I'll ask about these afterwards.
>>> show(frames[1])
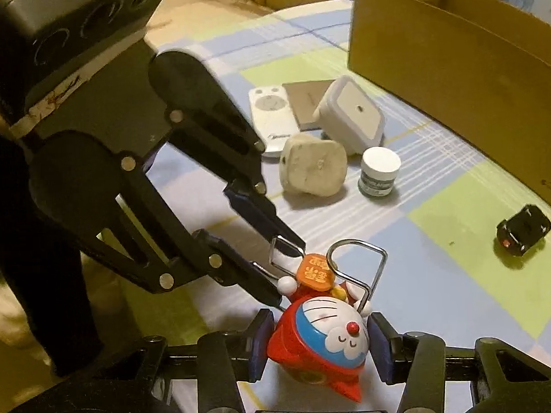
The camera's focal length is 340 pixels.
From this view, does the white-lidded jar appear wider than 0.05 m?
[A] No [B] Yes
[A] No
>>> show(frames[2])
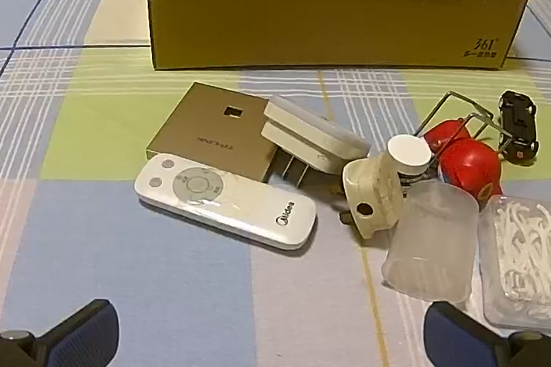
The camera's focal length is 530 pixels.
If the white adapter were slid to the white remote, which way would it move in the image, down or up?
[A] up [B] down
[B] down
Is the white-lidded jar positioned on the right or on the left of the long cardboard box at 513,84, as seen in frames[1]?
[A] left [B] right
[A] left
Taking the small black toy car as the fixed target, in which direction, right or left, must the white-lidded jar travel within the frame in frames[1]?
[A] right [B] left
[A] right
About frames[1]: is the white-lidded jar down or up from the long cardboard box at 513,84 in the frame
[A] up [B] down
[B] down
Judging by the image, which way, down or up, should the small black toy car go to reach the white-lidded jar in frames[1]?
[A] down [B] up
[B] up
